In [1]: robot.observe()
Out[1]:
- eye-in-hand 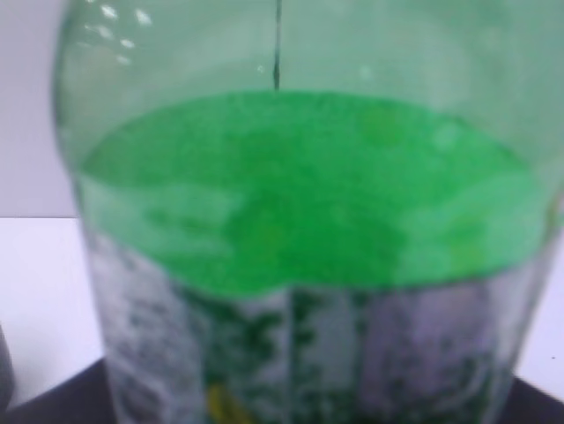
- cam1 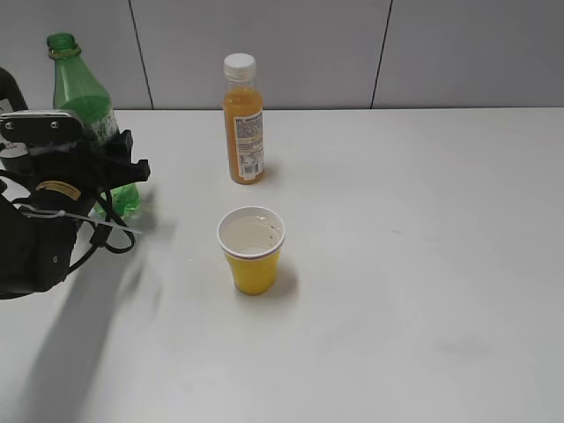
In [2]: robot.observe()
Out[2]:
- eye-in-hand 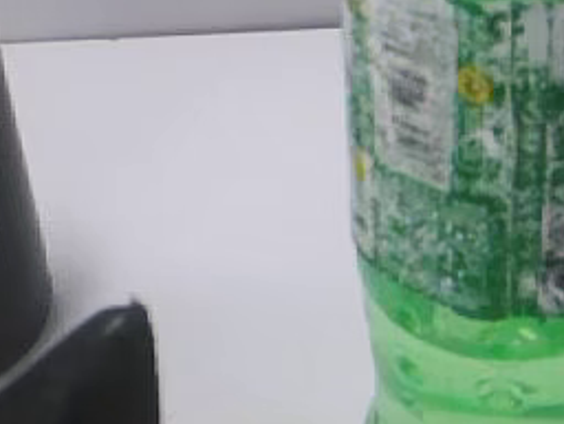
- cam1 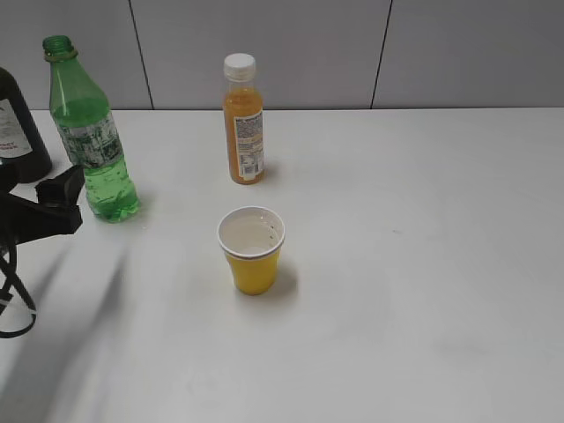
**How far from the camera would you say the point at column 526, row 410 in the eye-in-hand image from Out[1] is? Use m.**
I'd estimate 0.064 m.

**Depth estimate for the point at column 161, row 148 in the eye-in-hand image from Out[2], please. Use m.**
Maybe 0.393 m.

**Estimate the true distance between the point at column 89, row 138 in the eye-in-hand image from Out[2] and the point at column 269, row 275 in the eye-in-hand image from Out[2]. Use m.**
Just about 0.103 m.

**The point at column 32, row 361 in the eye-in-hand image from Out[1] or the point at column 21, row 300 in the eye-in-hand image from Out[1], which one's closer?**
It's the point at column 32, row 361 in the eye-in-hand image from Out[1].

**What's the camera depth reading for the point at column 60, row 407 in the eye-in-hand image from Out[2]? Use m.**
0.099 m.

